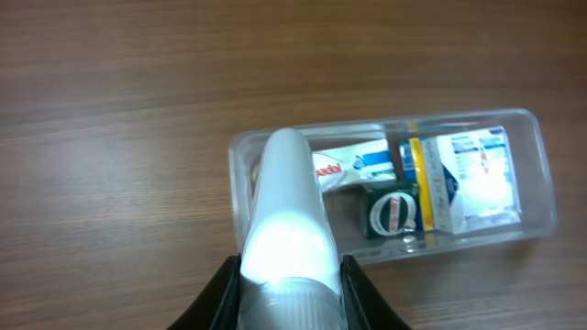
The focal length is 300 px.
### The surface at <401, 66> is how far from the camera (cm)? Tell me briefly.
Estimated at 40 cm.

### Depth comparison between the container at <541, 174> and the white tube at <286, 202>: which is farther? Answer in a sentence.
The container is further.

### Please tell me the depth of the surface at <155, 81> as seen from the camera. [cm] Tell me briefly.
Maybe 36 cm.

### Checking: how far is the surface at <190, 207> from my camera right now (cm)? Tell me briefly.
Roughly 35 cm.

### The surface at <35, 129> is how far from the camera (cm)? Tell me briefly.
Around 34 cm.

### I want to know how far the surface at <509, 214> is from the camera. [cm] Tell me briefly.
32 cm or so.

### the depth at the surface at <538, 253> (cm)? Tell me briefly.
Approximately 39 cm.

